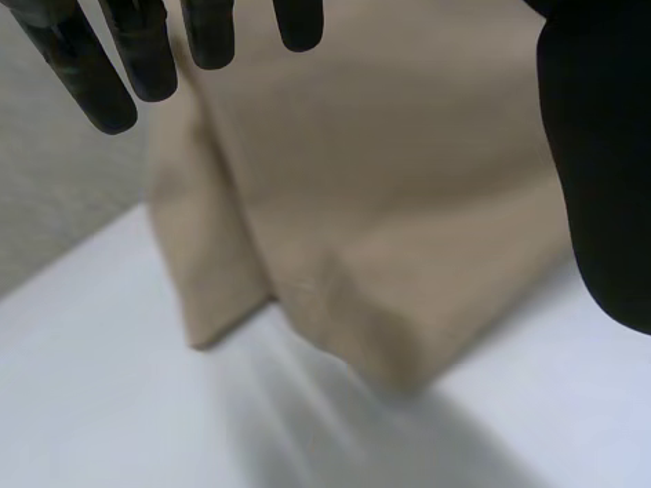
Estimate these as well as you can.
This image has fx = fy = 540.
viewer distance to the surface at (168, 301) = 459 millimetres.
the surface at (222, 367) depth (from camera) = 354 millimetres.
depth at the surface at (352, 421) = 271 millimetres.
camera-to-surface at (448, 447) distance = 236 millimetres.
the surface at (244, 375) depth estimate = 337 millimetres.
